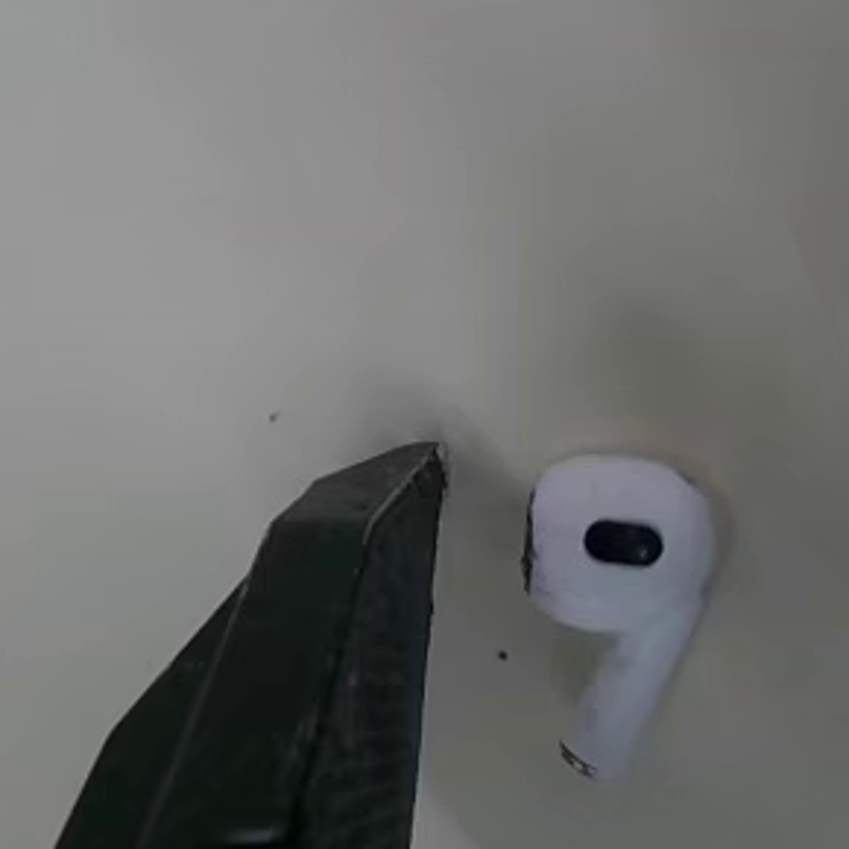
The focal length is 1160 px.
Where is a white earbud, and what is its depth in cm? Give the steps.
Position in the image: (619, 531)
Endpoints: (548, 617), (698, 617)
Size in pixels = 698 - 548 = 150 px
Actual size ≈ 1.4 cm
Depth = focal length × actual size / size in pixels = 1160 × 1.4 / 150 = 10.8 cm
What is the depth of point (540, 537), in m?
0.105
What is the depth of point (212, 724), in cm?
6.5
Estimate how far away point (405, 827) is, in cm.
8.0
